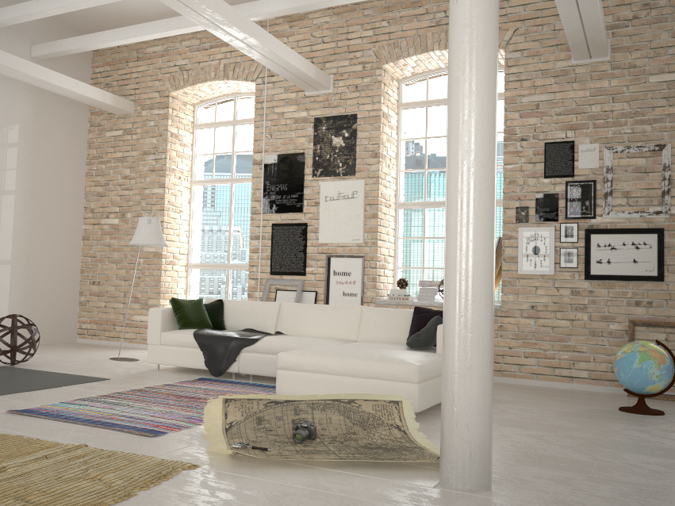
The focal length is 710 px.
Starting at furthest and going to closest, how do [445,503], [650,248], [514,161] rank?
[514,161]
[650,248]
[445,503]

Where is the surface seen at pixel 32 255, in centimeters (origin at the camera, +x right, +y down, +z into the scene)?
(-433, 4, 960)

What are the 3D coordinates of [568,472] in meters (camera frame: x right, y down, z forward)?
(1.21, 1.17, 3.99)

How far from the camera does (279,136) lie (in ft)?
30.6

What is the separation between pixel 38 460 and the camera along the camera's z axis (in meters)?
3.38

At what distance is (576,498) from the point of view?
347 cm

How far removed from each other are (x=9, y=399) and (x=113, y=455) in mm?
1990

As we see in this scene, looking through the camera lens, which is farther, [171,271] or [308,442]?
[171,271]

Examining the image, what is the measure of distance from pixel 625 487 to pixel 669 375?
9.33 ft

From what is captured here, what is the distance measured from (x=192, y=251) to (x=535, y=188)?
5.03 metres

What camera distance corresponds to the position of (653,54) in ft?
25.4

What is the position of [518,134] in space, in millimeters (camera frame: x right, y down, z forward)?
(1982, -1319, 8200)

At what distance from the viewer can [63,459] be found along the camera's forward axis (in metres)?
3.45

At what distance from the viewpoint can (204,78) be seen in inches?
388

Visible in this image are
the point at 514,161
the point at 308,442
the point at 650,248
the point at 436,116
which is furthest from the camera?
the point at 436,116

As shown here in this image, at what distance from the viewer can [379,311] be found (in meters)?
7.30

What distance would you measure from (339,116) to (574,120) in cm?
270

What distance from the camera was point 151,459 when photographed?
3.58 metres

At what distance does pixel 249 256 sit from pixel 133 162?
2.49m

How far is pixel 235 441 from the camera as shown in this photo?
4170 mm

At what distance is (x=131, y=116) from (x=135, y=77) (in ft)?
1.99

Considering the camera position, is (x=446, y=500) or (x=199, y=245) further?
(x=199, y=245)

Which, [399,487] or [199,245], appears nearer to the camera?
[399,487]
